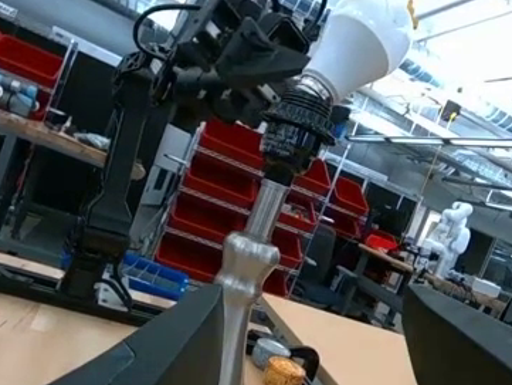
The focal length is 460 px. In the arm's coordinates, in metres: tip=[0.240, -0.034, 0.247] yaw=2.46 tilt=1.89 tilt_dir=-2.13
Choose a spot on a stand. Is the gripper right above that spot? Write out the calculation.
Stand: at (247, 290)
Where the gripper would land: below the image
Offset right in the image ≈ -0.015 m
Offset up in the image ≈ 0.188 m
Image right, in the arm's axes = (cos(yaw), sin(yaw)) = (cos(2.46), sin(2.46)) = (-0.777, 0.630)
Image up, in the arm's axes = (-sin(yaw), cos(yaw)) = (-0.630, -0.777)
Move = offset right * image right + offset up * image up = -0.015 * (-0.777, 0.630) + 0.188 * (-0.630, -0.777) = (-0.107, -0.156) m
New position = tip + move = (0.240, -0.034) + (-0.107, -0.156) = (0.133, -0.190) m
Length of the move = sqrt((-0.107)^2 + (-0.156)^2) = 0.189 m
Lined up (within 0.02 m)? 0.189 >= 0.02, so no
